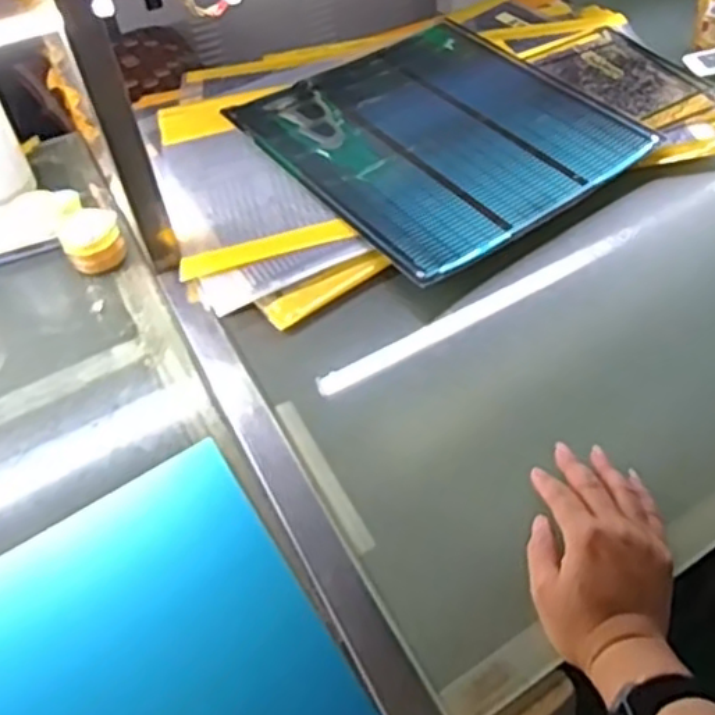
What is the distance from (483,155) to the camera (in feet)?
2.938

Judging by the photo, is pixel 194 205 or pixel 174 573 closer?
pixel 174 573

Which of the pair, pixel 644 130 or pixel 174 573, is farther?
pixel 644 130

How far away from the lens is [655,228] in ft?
3.786

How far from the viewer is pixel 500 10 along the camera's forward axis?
3.652ft

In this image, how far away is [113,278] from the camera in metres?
0.853

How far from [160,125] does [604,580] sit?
2.355 ft

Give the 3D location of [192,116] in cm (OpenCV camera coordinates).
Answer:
(-19.1, -28.5, 99.3)

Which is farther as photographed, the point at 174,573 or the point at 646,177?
the point at 646,177

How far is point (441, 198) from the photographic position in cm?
85.8

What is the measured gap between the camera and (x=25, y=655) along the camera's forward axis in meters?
0.628

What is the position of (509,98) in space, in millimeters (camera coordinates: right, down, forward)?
(183, -314, 967)

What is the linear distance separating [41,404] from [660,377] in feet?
1.708

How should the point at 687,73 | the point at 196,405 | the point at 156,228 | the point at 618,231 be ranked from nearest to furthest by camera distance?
the point at 196,405 < the point at 156,228 < the point at 687,73 < the point at 618,231

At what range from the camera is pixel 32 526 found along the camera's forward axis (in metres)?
0.688

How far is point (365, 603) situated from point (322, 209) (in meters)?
0.405

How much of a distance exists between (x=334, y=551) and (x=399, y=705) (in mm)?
112

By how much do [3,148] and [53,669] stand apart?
0.519 meters

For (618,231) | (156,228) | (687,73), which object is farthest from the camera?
(618,231)

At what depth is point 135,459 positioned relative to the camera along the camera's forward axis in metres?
0.707

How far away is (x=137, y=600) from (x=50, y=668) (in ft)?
0.193

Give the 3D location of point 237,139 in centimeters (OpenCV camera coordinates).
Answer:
(-13.4, -24.7, 95.1)

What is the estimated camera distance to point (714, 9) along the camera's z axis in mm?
954
